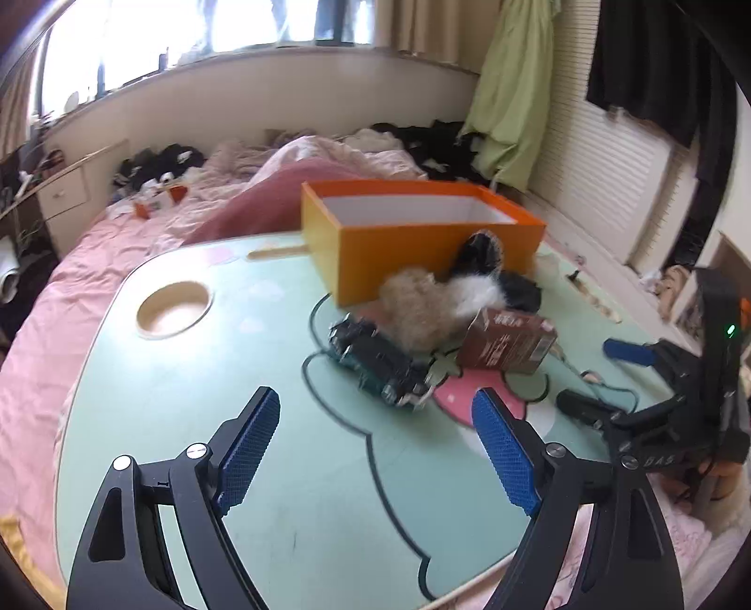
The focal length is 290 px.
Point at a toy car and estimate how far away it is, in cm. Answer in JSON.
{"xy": [389, 373], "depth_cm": 15.6}
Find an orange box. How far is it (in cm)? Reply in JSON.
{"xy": [364, 229], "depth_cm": 20.0}
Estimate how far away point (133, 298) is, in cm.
20.9
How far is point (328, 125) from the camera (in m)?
1.145
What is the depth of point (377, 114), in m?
1.150
